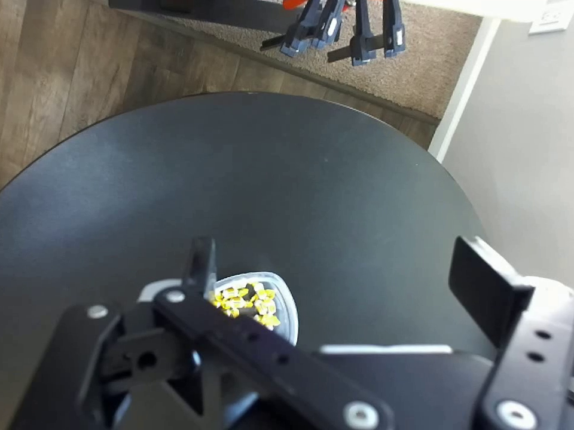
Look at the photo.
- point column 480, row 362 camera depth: 98 millimeters
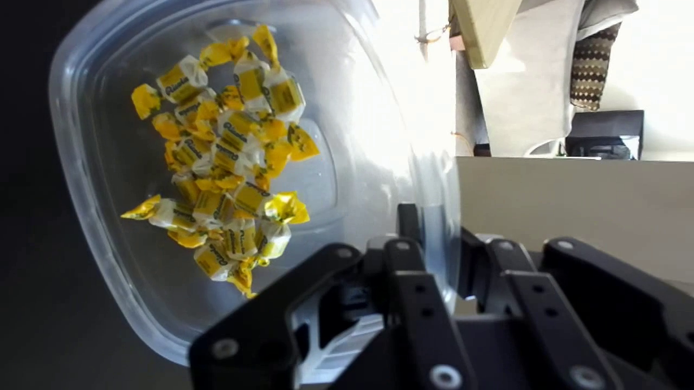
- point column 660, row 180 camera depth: 842 millimeters
